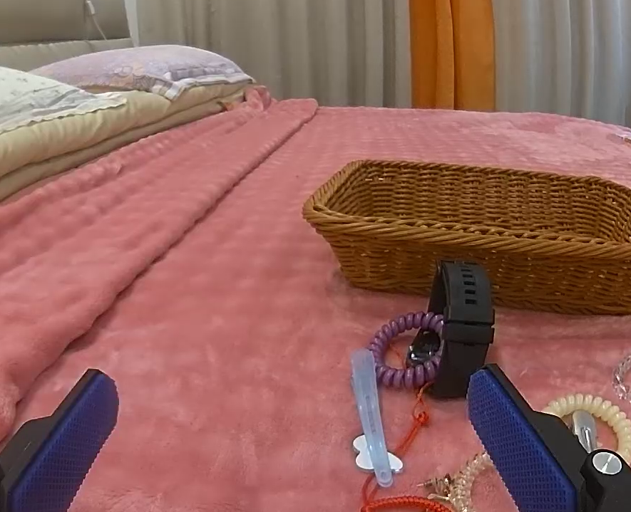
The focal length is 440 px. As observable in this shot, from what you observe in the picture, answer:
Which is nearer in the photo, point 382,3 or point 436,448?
point 436,448

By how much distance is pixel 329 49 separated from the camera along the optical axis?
1.901m

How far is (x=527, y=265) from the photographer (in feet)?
0.845

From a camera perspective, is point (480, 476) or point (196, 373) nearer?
point (480, 476)

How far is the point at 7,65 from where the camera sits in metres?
0.917

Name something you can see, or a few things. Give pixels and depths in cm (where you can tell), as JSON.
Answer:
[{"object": "purple coil bracelet", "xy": [397, 345]}, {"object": "cream coil bracelet", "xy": [607, 420]}, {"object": "empty wicker basket", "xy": [500, 235], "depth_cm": 24.7}, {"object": "black watch", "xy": [461, 327], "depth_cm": 19.7}, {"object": "blue hair clip", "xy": [372, 420], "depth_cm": 19.9}]

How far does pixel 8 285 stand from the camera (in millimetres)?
296

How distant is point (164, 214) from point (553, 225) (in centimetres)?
38.6

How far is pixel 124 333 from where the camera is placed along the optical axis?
10.44 inches

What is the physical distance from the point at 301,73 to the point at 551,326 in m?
1.951

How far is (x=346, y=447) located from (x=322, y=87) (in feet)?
6.626

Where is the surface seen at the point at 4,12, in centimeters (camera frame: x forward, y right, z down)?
(88.2, -88.6, -70.6)

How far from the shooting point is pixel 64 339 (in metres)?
0.243

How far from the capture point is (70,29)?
119.7 cm

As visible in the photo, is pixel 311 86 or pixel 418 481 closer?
pixel 418 481

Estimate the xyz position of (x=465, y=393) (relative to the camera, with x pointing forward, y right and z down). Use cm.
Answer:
(20.6, 7.7, 6.9)

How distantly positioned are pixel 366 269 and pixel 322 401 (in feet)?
0.378

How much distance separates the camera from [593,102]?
70.82 inches
